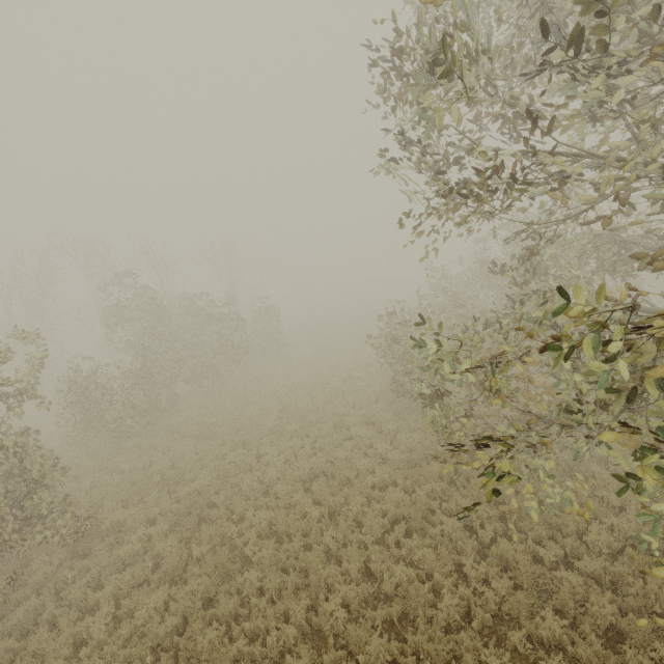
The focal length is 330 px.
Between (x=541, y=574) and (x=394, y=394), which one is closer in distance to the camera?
(x=541, y=574)

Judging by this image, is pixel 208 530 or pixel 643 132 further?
pixel 208 530

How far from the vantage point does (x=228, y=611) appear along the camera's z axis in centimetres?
725

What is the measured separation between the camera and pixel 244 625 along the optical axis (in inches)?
274

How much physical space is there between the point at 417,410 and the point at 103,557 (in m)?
11.5

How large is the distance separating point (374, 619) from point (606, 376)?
23.6 ft

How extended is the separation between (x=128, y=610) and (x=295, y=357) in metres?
17.1

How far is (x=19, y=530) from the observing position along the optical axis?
8.27 metres

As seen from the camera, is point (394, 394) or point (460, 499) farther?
point (394, 394)

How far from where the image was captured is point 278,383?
19.6 m

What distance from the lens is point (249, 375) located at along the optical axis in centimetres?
2256

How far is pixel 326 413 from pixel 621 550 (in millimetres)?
10750

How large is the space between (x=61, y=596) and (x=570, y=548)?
12350mm

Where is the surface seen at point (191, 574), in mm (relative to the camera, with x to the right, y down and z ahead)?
(-3579, 6168, 8453)

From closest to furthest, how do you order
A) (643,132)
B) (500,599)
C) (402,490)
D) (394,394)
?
(643,132)
(500,599)
(402,490)
(394,394)

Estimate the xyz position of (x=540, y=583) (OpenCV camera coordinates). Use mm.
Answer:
(4286, 5183, 6840)

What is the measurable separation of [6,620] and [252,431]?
843 cm

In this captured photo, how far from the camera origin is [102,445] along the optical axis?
15656mm

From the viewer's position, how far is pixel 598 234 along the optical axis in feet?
30.1

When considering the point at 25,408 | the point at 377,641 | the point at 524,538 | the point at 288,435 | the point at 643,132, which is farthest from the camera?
the point at 25,408

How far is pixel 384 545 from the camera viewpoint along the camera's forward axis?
8.57 meters

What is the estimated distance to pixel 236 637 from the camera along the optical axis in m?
6.82
